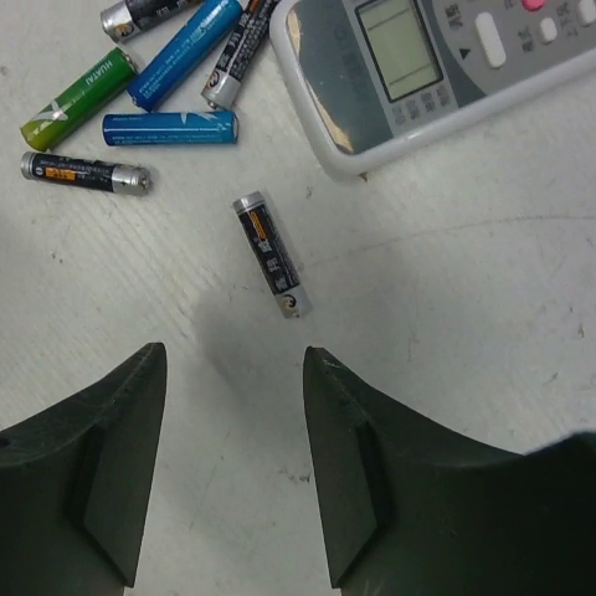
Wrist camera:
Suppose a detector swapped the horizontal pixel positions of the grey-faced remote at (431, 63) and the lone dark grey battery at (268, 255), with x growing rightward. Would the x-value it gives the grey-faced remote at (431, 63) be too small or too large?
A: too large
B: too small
B: too small
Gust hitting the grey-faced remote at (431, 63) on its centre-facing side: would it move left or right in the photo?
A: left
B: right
B: right
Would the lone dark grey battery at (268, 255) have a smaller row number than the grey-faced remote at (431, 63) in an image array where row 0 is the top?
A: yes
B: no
B: no
